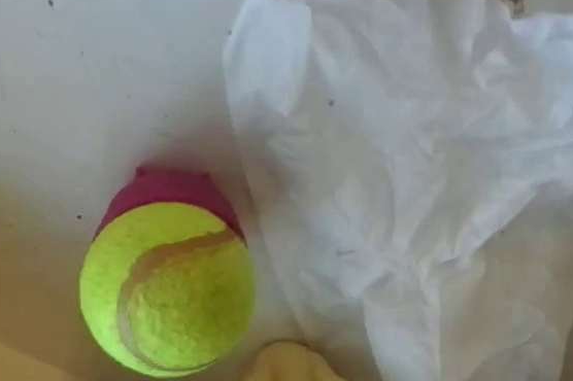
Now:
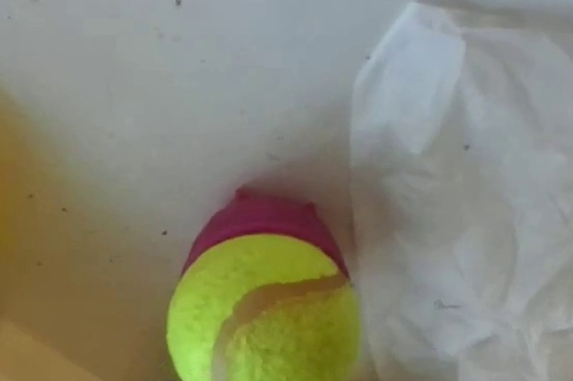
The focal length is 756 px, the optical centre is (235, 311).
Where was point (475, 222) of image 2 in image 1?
[352, 171]
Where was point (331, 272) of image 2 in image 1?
[218, 229]
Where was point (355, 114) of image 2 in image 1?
[228, 87]
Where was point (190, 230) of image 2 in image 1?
[99, 211]
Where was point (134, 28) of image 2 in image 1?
[15, 31]
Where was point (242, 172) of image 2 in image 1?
[138, 152]
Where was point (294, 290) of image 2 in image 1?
[183, 248]
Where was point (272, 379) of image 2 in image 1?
[171, 330]
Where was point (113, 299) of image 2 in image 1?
[44, 285]
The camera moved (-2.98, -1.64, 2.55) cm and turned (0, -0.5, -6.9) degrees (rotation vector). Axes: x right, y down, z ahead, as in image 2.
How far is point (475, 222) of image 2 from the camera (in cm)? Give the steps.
Match in image 1: (352, 171)
Lens distortion: small
Without the rotation = (352, 171) rotated by (0, 0.5, 6.9) degrees = (375, 186)
Parallax in x = 375 - 475 = -100 px
Pixels from centre = 375 - 235 = 140 px
Depth = (focal length · move right - pixels from centre · move ahead) / parallax = (756 · (-2.98) - 140 · 2.55) / (-100) = (-2252.88 - 357) / (-100) = -2609.88 / (-100) = 26.1 cm
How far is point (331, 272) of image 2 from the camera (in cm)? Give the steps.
Match in image 1: (218, 229)
Lens distortion: small
Without the rotation = (218, 229) rotated by (0, 0.5, 6.9) degrees = (235, 228)
Parallax in x = 235 - 331 = -96 px
Pixels from centre = 235 - 235 = 0 px
Depth = (focal length · move right - pixels from centre · move ahead) / parallax = (756 · (-2.98) - 0 · 2.55) / (-96) = (-2252.88 - 0) / (-96) = -2252.88 / (-96) = 23.5 cm
